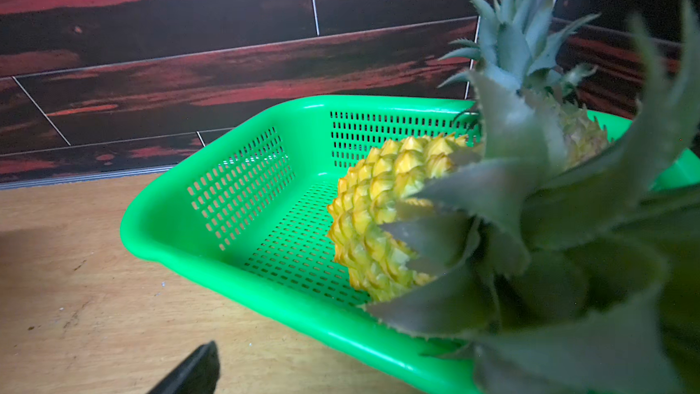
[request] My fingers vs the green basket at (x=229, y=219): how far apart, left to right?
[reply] 4.8 in to the left.
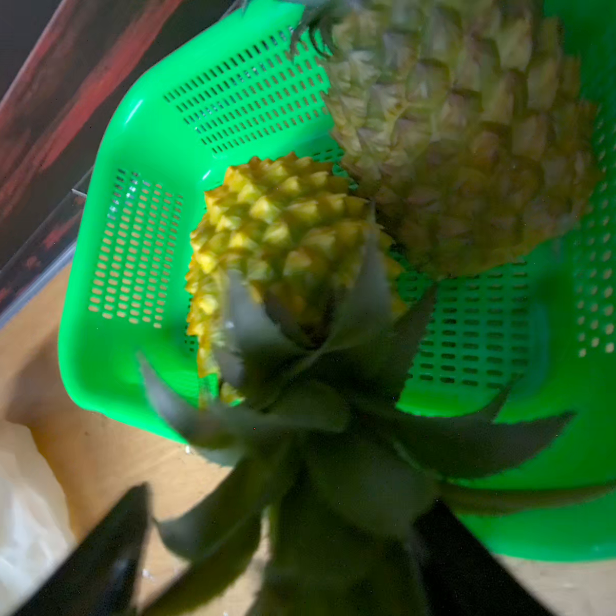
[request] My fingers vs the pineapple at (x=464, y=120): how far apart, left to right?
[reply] 2.7 in to the right.
